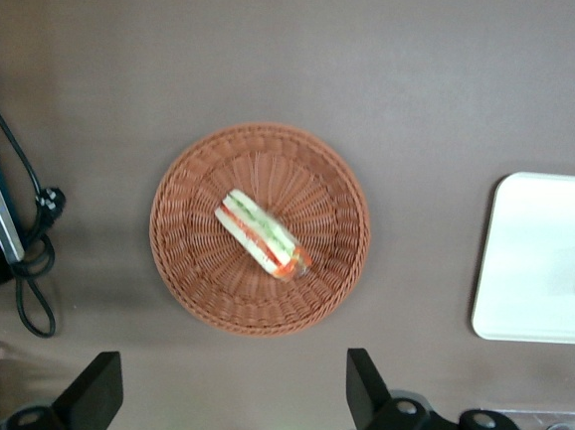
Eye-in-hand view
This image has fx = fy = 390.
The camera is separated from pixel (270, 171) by 54.4 cm.
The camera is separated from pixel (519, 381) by 63.7 cm.
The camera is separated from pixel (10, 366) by 59.0 cm.
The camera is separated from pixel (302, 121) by 54.8 cm.
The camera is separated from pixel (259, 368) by 61.0 cm.
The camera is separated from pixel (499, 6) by 53.4 cm.
